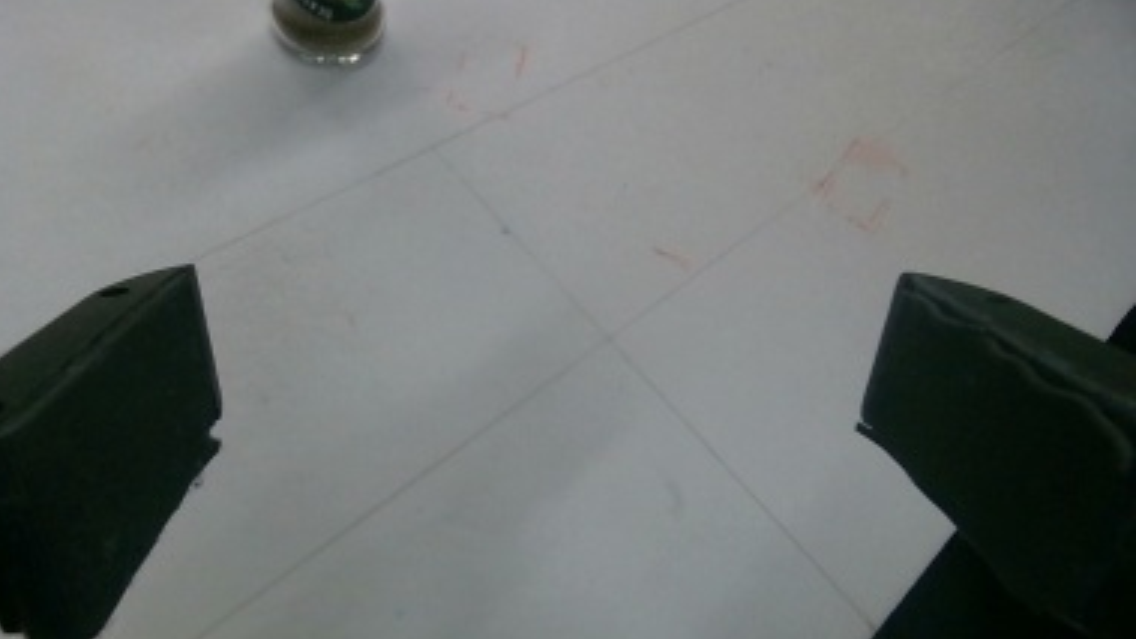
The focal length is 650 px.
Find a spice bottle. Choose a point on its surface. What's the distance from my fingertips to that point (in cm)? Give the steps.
Where the fingertips would meet: at (529, 323), depth: about 10.8 cm
Spice bottle: at (343, 37), depth: about 23.1 cm
Forward = object depth - fingertip depth = 23.1 - 10.8 = 12.3 cm
Right of the fingertips: about -6.1 cm
Down from the fingertips: about -10.7 cm
Distance = sqrt(forward^2 + right^2 + down^2) = sqrt(12.3^2 + (-6.1)^2 + (-10.7)^2) = 17.4 cm
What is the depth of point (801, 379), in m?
0.206
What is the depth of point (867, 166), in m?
0.257
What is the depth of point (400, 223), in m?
0.209
